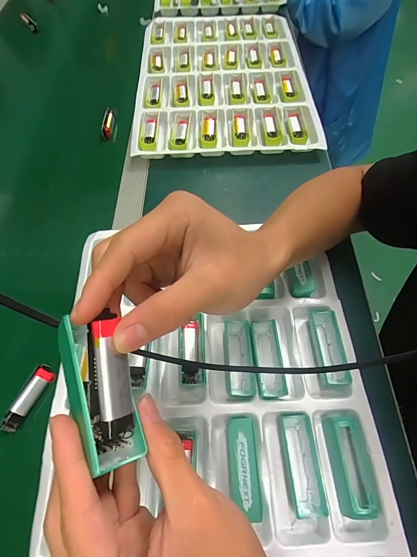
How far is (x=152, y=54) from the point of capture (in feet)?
1.935

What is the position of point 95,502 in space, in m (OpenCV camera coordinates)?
(-0.048, 0.095, 0.127)

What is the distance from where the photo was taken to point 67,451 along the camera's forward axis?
0.440ft

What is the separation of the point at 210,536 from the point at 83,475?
6.2 cm

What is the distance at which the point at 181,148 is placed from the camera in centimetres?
47.6

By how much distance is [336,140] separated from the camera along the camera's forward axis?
101.8 centimetres

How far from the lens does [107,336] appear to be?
0.148 meters

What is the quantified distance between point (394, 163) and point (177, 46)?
1.724 feet

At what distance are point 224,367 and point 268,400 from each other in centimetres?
6.0

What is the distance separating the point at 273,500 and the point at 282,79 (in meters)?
0.641

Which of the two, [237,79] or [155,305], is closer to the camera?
[155,305]

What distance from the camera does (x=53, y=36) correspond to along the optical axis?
3.361 ft

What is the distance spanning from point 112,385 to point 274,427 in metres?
0.222

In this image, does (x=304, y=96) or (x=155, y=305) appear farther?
(x=304, y=96)

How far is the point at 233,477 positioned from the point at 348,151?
3.962 ft

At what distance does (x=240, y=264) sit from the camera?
17.4 centimetres

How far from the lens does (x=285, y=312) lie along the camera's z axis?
354mm

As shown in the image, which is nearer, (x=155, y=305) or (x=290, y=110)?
(x=155, y=305)

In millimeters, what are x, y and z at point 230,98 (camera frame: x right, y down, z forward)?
(39, -318, 531)

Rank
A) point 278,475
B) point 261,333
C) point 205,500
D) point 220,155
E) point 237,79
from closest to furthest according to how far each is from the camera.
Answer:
point 205,500 → point 278,475 → point 261,333 → point 220,155 → point 237,79

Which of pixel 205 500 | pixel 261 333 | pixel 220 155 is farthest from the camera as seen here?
pixel 220 155

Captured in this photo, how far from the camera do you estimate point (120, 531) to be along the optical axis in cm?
15.0

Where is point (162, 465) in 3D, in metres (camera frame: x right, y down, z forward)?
(-0.022, 0.090, 0.144)
